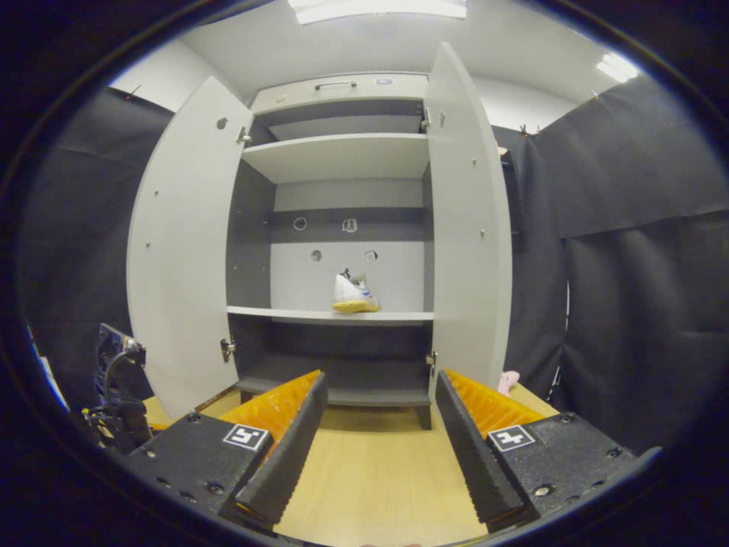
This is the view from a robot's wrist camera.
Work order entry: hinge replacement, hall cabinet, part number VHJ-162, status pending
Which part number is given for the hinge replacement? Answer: The part number given is VHJ-162.
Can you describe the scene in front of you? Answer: A tall, pale cabinet stands with both doors wide open, and a white shoe with a yellowish sole sits on one of its shelves. Dark sheets cover the walls on both sides, and the floor is a light wood colour. My two gripper fingers, with orange inner parts, reach in from the bottom of the view.
How far is the spot at pixel <212, 156> away from the shoe cabinet at <336, 228> (cm)? Answer: 45.5
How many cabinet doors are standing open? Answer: Two doors
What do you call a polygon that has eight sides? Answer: A polygon with eight sides is called an octagon.
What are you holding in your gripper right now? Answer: I'm not holding anything; my gripper is open and empty.
